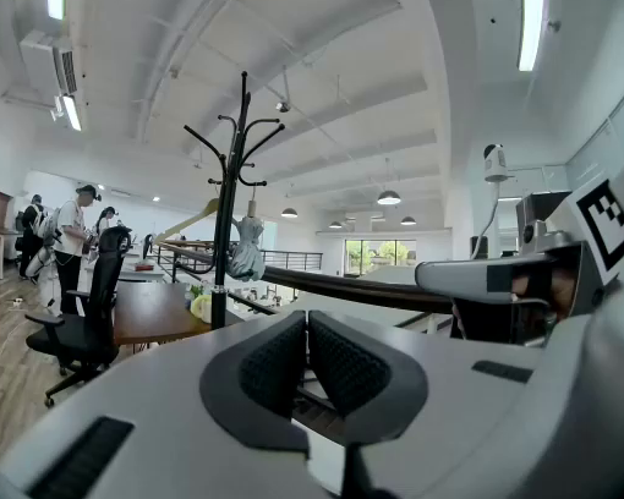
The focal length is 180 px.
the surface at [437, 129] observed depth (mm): 2775
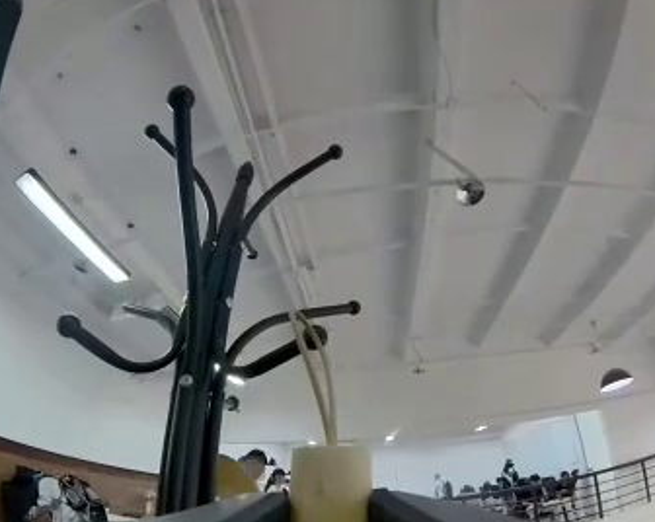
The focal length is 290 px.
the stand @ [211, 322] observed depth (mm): 283
